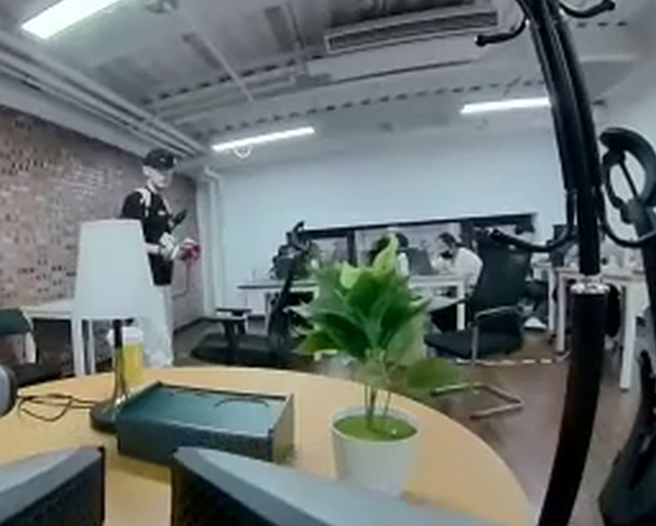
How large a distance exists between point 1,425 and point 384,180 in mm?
5560

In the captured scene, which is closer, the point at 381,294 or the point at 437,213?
the point at 381,294

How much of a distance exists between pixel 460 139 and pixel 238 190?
125.19 inches

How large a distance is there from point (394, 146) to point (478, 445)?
17.708ft

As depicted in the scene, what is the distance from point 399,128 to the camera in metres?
5.42

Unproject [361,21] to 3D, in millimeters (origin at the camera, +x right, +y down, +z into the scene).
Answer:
(436, -2089, 3353)

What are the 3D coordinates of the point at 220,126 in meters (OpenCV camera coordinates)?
(-1.447, -2.025, 5.457)

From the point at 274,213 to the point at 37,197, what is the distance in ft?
11.91

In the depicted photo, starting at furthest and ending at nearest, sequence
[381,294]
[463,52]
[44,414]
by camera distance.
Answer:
[463,52], [44,414], [381,294]

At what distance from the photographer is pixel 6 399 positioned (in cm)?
11.4

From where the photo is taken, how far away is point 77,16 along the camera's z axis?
1533mm

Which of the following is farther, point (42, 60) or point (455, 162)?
point (455, 162)

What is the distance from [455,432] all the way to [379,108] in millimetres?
5367

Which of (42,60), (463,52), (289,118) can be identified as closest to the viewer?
(42,60)

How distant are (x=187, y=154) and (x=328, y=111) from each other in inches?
81.38

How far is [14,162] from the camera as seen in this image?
7.374 ft

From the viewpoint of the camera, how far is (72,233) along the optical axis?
294.5 cm

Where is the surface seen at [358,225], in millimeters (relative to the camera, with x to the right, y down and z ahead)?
(434, -513, 5796)

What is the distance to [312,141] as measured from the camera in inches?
217.24

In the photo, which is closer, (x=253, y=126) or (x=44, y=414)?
(x=44, y=414)

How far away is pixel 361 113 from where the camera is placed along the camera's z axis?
5.49 m

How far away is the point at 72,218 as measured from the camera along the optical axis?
295.3 cm

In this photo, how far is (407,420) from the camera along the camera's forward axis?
0.50 m
